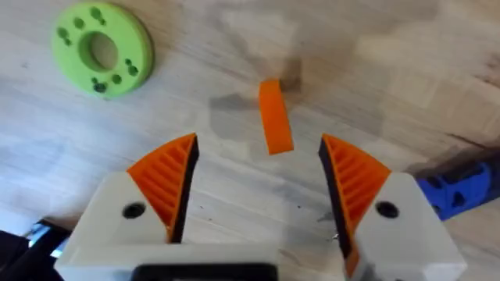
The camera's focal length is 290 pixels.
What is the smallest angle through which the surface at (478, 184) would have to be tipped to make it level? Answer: Around 23 degrees
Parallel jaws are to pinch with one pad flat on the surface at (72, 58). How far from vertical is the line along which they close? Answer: Around 3 degrees
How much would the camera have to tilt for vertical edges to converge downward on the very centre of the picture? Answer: Around 24 degrees
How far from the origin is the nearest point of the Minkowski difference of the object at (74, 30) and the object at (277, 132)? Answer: Around 4 inches
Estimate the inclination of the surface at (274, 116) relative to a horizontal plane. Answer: Around 64 degrees
